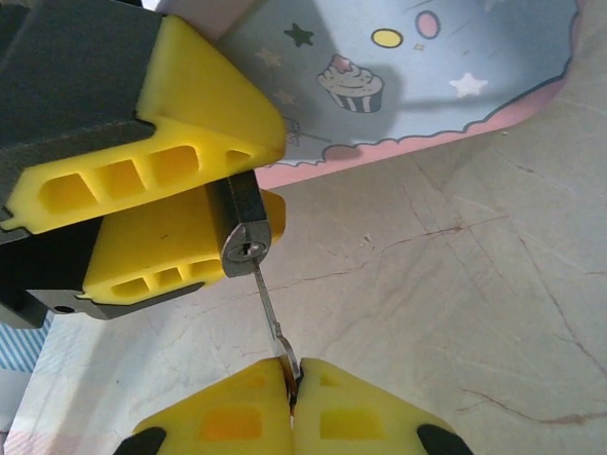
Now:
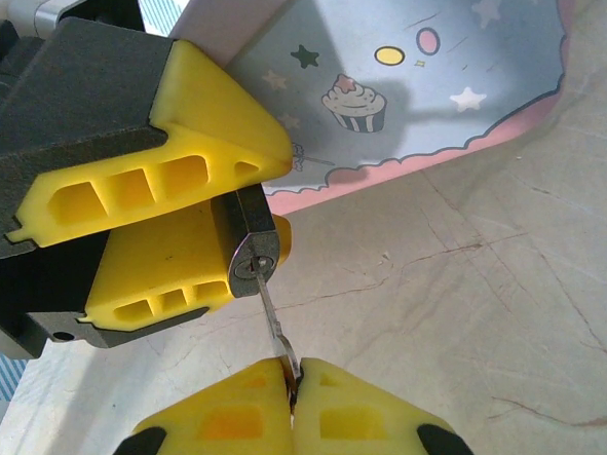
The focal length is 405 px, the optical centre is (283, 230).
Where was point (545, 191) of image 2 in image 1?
[530, 170]
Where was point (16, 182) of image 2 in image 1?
moved
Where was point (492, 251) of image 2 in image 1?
[472, 234]
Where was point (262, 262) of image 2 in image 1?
moved
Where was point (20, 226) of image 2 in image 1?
moved
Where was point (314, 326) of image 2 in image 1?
[297, 309]
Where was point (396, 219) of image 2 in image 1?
[380, 199]
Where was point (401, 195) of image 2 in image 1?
[385, 174]
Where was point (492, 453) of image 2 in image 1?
hidden
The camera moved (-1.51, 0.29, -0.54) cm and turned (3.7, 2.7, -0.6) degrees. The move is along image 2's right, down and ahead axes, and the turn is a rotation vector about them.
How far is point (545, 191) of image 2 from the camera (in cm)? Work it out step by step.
Same point in image 1: (530, 170)
Lens distortion: small
Without the rotation = (530, 170) rotated by (-3.7, -2.7, 0.6) degrees = (503, 200)
Parallax in x = 503 - 545 = -42 px
Pixels from centre = 503 - 283 = 220 px
Depth = (focal length · move right - pixels from centre · move ahead) / parallax = (405 · (-1.51) - 220 · (-0.54)) / (-42) = (-611.55 - (-118.8)) / (-42) = -492.75 / (-42) = 11.7 cm
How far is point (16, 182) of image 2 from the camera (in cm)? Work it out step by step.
Same point in image 1: it moved, so can't triangulate
Estimated depth ≈ 7.6 cm
